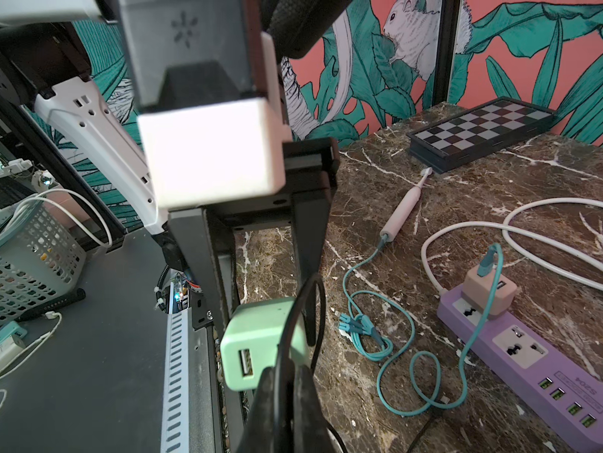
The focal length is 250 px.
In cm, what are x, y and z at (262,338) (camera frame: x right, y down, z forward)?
(-1.8, 4.8, 11.4)

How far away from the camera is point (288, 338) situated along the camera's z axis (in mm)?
93

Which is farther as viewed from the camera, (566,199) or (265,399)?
(566,199)

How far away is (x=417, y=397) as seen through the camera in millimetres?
290

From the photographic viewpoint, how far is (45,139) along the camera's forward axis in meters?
0.509

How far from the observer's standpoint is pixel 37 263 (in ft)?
1.526

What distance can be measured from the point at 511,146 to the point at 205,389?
0.713m

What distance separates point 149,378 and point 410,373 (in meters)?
0.367

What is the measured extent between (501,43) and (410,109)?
9.24 inches

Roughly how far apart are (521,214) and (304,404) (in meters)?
0.515

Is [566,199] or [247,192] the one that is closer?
[247,192]

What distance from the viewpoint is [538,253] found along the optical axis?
0.387 m

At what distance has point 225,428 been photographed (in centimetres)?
30.5

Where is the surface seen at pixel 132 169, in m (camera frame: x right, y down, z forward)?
(-0.231, -0.072, 0.328)

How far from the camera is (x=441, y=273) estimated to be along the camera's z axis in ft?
1.288

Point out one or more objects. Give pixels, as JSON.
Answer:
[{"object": "black cable", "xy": [290, 328]}]

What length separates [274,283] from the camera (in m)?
0.442

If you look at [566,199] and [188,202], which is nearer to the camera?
[188,202]
